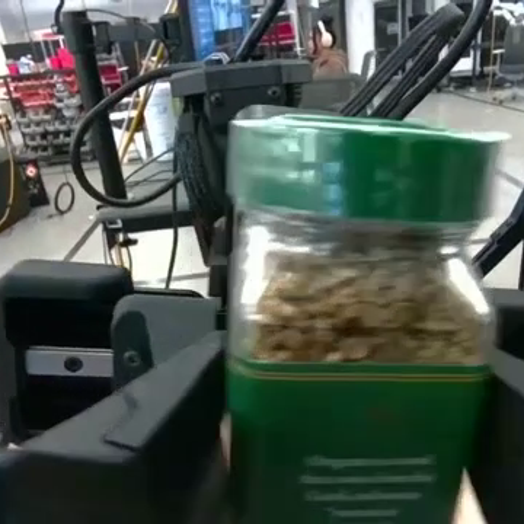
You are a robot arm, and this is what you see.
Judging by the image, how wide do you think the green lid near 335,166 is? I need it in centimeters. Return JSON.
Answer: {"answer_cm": 1.5}
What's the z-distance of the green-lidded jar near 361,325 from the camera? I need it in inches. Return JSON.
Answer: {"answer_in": 2.9}
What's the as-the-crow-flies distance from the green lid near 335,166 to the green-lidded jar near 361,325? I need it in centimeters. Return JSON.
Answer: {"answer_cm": 2.5}
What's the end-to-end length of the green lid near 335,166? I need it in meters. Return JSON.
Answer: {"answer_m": 0.044}
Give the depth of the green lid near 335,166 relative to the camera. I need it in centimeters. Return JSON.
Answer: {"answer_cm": 7.1}
